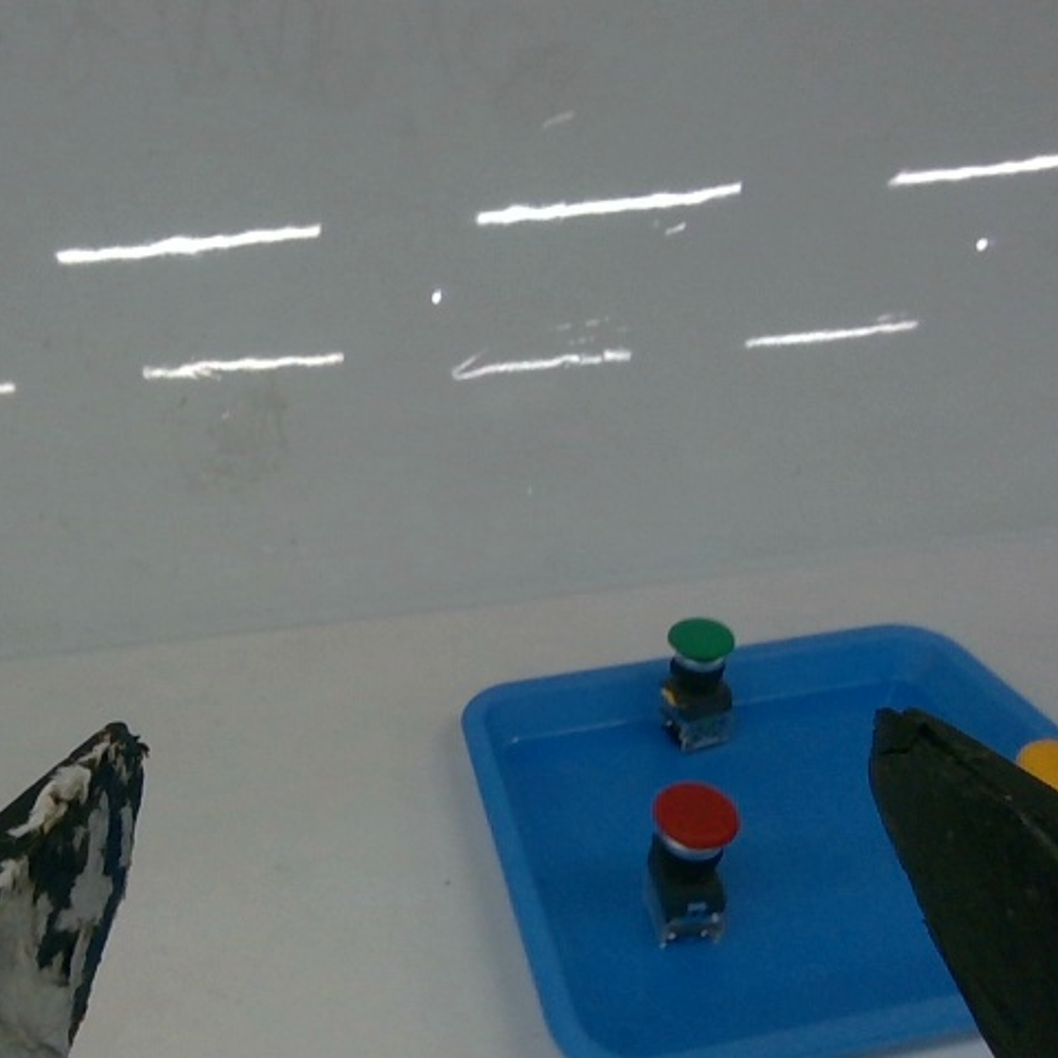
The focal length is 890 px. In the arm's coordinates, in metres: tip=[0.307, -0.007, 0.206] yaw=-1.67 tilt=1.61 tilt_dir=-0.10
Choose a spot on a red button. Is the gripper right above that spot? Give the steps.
Red button: at (697, 821)
Going straight down, the gripper lands: below the picture
Gap right in the picture ≈ 0.095 m
Gap up in the picture ≈ 0.211 m
Picture right, in the arm's axes = (cos(yaw), sin(yaw)) = (cos(-1.67), sin(-1.67)) = (-0.099, -0.995)
Picture up, in the arm's axes = (-sin(yaw), cos(yaw)) = (0.995, -0.099)
Move = gap right × picture right + gap up × picture up = 0.095 × (-0.099, -0.995) + 0.211 × (0.995, -0.099) = (0.201, -0.115) m
Target = tip + move = (0.307, -0.007) + (0.201, -0.115) = (0.508, -0.122) m
Distance to move = √(0.201² + (-0.115)²) = 0.232 m
Lined up (within 0.02 m)? 0.232 ≥ 0.02, so no
